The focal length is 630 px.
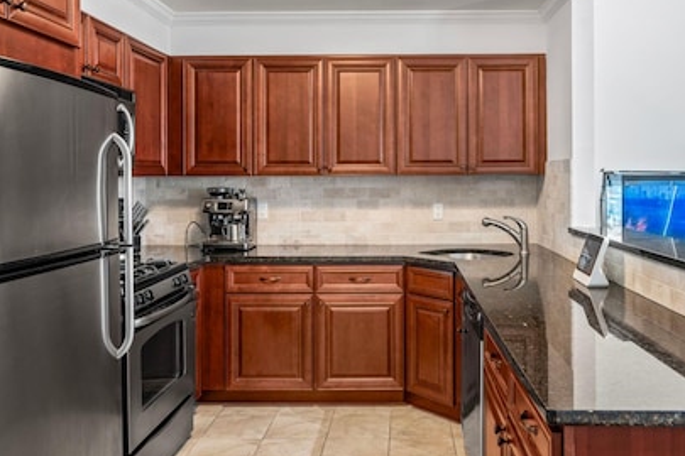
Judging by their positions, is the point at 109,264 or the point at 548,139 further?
the point at 548,139

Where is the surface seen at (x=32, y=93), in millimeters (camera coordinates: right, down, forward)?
(-846, -374, 1800)

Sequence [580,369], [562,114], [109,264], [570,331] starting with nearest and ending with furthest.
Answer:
[580,369]
[570,331]
[109,264]
[562,114]

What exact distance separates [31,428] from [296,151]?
7.90 feet

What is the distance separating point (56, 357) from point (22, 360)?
0.15 m

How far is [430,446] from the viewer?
323cm

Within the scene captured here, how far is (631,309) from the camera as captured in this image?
208cm

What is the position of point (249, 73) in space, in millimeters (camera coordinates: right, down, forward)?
(-581, -981, 3990)

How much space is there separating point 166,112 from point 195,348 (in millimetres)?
1446

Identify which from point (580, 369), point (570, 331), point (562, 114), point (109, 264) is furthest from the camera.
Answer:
point (562, 114)

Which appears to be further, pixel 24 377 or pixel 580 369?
pixel 24 377

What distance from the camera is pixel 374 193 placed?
14.0 ft

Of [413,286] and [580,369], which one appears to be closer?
[580,369]

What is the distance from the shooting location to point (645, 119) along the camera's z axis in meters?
3.43

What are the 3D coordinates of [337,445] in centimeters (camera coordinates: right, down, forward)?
(-2, 109, 330)

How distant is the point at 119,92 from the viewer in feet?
8.92

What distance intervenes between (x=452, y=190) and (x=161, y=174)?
1.85m

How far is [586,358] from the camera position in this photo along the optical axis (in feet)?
5.09

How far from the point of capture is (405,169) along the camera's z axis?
3934 mm

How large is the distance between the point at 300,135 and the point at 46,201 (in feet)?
7.30

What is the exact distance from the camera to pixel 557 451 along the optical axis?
1227 mm

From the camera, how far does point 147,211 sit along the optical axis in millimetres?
4408

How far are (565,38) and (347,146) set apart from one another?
1.46 meters
